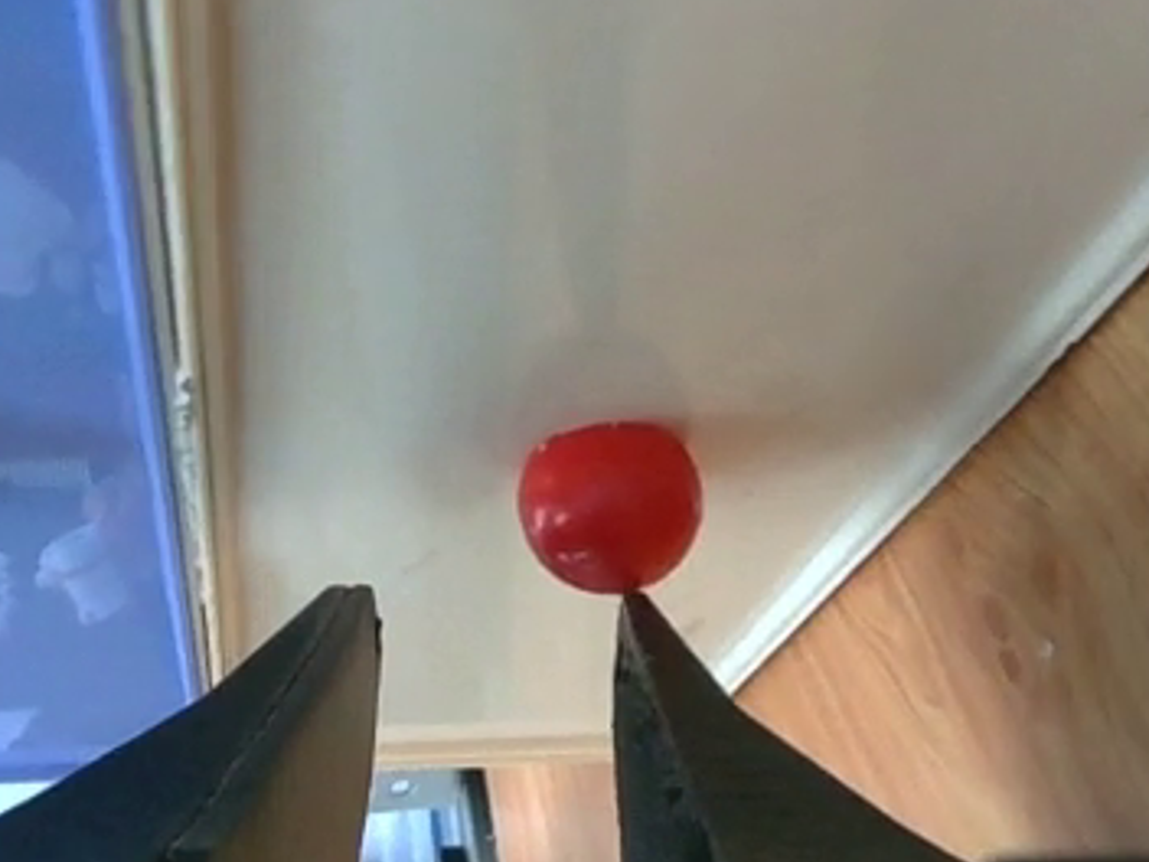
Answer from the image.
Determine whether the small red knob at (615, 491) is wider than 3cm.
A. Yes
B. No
B

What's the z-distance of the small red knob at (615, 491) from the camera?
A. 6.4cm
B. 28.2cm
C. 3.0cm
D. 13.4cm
D

